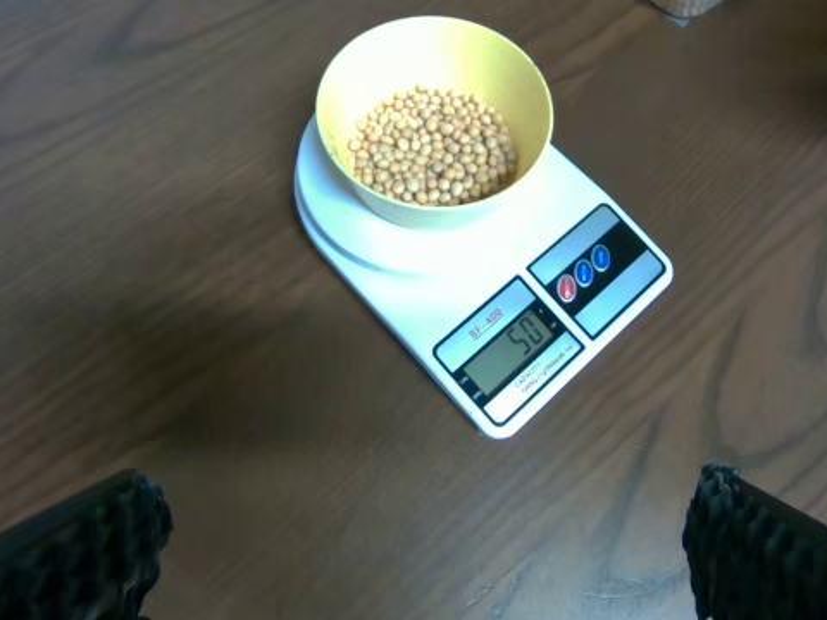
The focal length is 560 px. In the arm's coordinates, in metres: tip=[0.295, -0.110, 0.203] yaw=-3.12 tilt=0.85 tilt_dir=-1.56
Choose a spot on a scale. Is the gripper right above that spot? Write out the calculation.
Scale: at (505, 295)
Going straight down, the gripper lands at: (421, 529)
Error right in the image ≈ 0.045 m
Error up in the image ≈ 0.121 m
Image right, in the arm's axes = (cos(yaw), sin(yaw)) = (cos(-3.12), sin(-3.12)) = (-1.000, -0.022)
Image up, in the arm's axes = (-sin(yaw), cos(yaw)) = (0.022, -1.000)
Move = error right × image right + error up × image up = 0.045 × (-1.000, -0.022) + 0.121 × (0.022, -1.000) = (-0.042, -0.122) m
Goal = tip + move = (0.295, -0.110) + (-0.042, -0.122) = (0.253, -0.232) m
Distance to move = √((-0.042)² + (-0.122)²) = 0.129 m
Lined up (within 0.02 m)? 0.129 ≥ 0.02, so no
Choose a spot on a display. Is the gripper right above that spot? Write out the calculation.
Display: at (524, 338)
Going straight down, the gripper lands at: (421, 529)
Error right in the image ≈ 0.054 m
Error up in the image ≈ 0.098 m
Image right, in the arm's axes = (cos(yaw), sin(yaw)) = (cos(-3.12), sin(-3.12)) = (-1.000, -0.022)
Image up, in the arm's axes = (-sin(yaw), cos(yaw)) = (0.022, -1.000)
Move = error right × image right + error up × image up = 0.054 × (-1.000, -0.022) + 0.098 × (0.022, -1.000) = (-0.052, -0.099) m
Goal = tip + move = (0.295, -0.110) + (-0.052, -0.099) = (0.243, -0.209) m
Distance to move = √((-0.052)² + (-0.099)²) = 0.112 m
Lined up (within 0.02 m)? 0.112 ≥ 0.02, so no
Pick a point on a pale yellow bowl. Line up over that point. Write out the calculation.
Pale yellow bowl: at (440, 52)
Going straight down, the gripper lands at: (421, 529)
Error right in the image ≈ 0.006 m
Error up in the image ≈ 0.248 m
Image right, in the arm's axes = (cos(yaw), sin(yaw)) = (cos(-3.12), sin(-3.12)) = (-1.000, -0.022)
Image up, in the arm's axes = (-sin(yaw), cos(yaw)) = (0.022, -1.000)
Move = error right × image right + error up × image up = 0.006 × (-1.000, -0.022) + 0.248 × (0.022, -1.000) = (-0.001, -0.248) m
Goal = tip + move = (0.295, -0.110) + (-0.001, -0.248) = (0.294, -0.358) m
Distance to move = √((-0.001)² + (-0.248)²) = 0.248 m
Lined up to begin with (within 0.02 m)? 0.248 ≥ 0.02, so no
